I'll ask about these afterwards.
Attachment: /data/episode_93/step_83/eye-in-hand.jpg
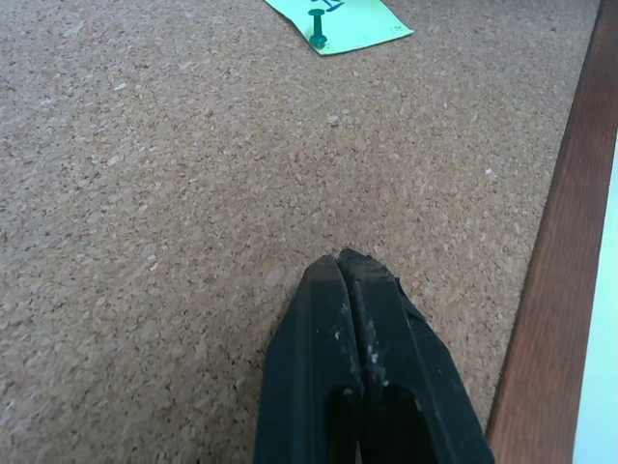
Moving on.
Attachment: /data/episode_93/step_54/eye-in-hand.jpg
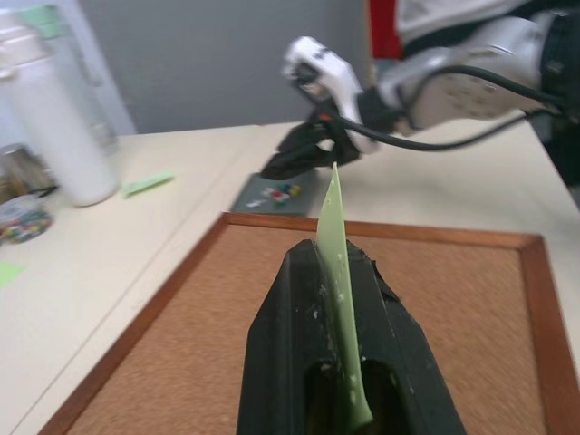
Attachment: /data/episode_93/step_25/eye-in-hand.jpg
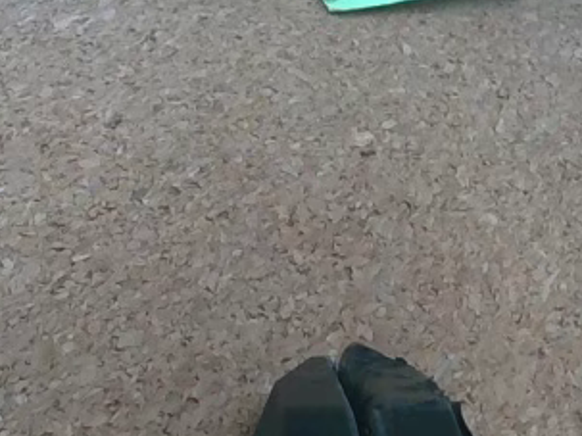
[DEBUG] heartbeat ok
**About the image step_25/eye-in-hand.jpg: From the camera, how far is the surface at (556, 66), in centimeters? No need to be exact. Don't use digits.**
sixteen centimetres

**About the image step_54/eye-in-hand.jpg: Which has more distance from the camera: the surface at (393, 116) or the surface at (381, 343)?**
the surface at (393, 116)

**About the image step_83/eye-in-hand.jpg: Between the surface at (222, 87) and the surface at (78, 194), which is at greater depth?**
the surface at (222, 87)

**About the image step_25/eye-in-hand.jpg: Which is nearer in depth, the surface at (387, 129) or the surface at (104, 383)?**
the surface at (104, 383)

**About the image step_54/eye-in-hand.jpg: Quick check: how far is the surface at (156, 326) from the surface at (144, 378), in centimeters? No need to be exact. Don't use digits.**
four centimetres

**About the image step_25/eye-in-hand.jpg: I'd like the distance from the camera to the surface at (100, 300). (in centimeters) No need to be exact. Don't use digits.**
eleven centimetres

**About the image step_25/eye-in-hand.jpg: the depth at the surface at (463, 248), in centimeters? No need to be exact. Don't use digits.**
twelve centimetres

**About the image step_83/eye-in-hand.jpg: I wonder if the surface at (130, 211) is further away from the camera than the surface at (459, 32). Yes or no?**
no

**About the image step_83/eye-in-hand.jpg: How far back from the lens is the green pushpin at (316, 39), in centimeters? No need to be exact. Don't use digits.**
sixteen centimetres

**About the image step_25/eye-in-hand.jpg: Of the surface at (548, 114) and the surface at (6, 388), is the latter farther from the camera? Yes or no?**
no

